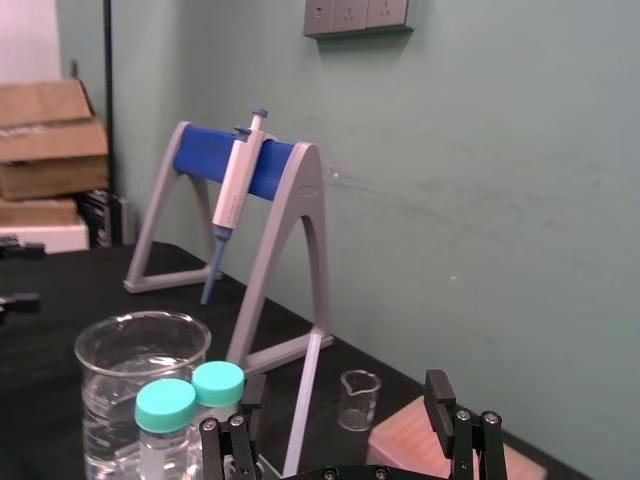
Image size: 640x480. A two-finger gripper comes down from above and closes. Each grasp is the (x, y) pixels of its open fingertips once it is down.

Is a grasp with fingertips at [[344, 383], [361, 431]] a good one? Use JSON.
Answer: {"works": true}

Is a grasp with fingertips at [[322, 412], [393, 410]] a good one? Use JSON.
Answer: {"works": true}

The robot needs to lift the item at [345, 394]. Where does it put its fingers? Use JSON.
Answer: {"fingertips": [[328, 398], [385, 412]]}

